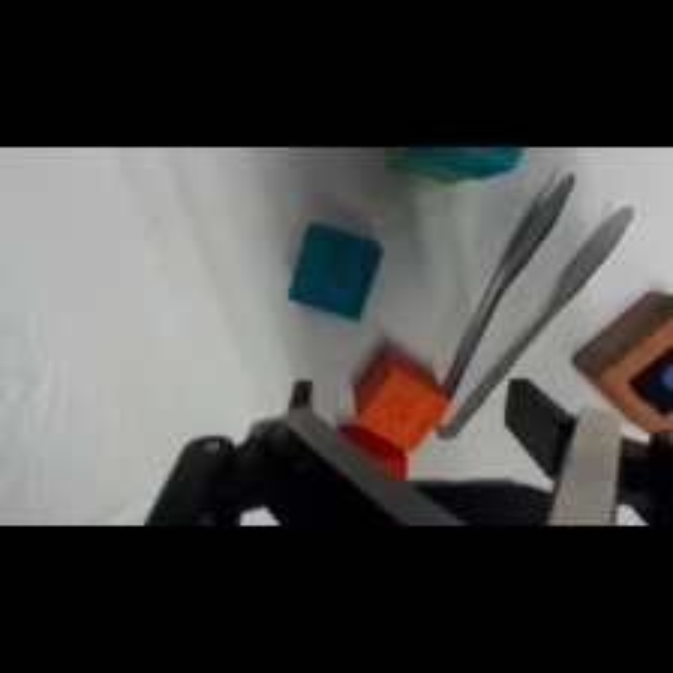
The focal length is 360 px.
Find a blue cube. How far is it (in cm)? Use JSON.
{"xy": [334, 271], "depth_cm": 25.8}
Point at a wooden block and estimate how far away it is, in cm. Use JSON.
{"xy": [638, 362], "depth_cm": 28.2}
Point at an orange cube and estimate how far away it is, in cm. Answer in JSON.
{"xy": [398, 404], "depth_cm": 28.8}
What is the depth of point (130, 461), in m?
0.36
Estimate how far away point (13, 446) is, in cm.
36.2
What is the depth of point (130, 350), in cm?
33.0
